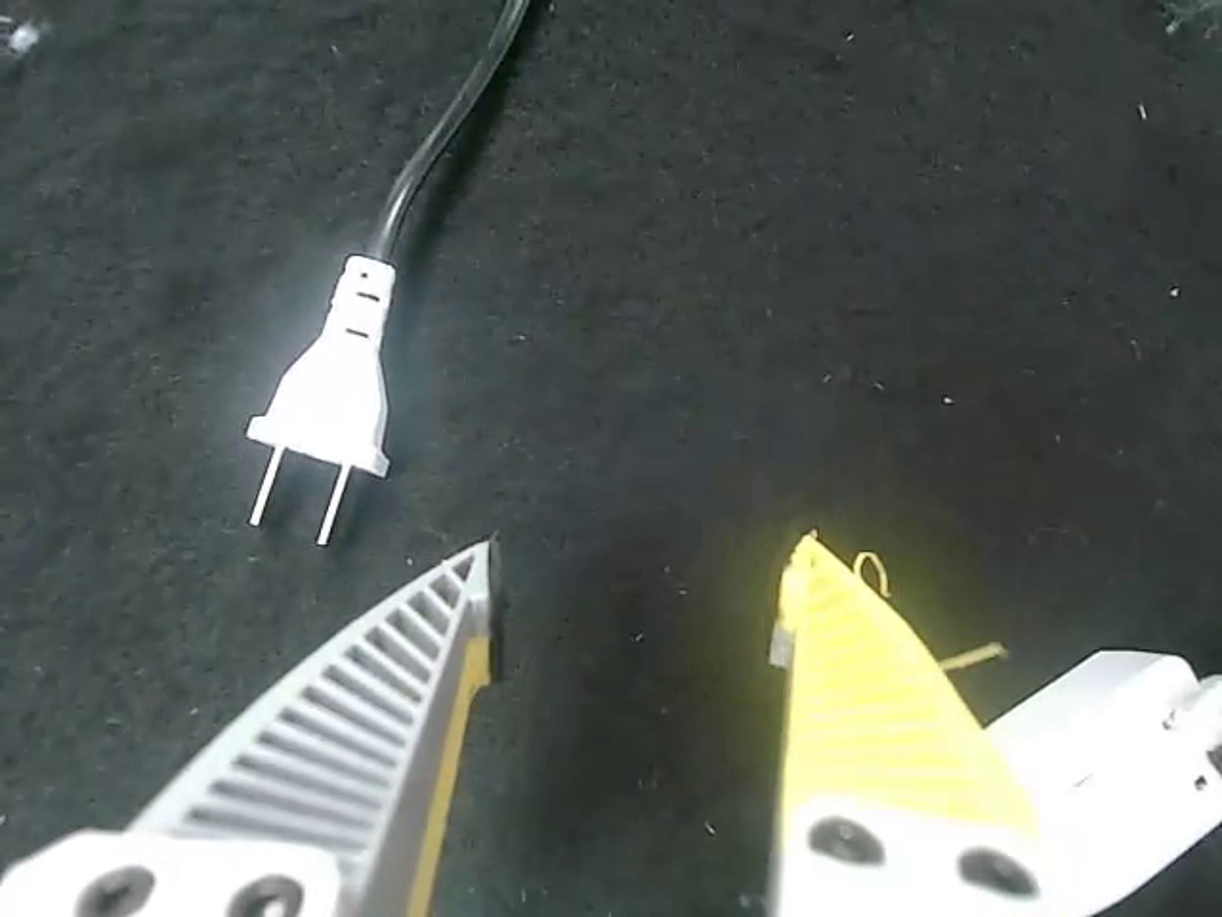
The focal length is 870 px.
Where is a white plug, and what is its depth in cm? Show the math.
Position in the image: (325, 415)
Edges: (273, 398), (385, 401)
Size in the image = sqrt((385 - 273)^2 + (401 - 398)^2) = 112 px
Real size ≈ 1.9 cm
Depth = focal length * real size / size in the image = 870 * 1.9 / 112 = 14.8 cm
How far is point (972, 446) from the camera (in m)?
0.179
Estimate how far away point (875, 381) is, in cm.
18.0
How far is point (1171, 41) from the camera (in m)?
0.209
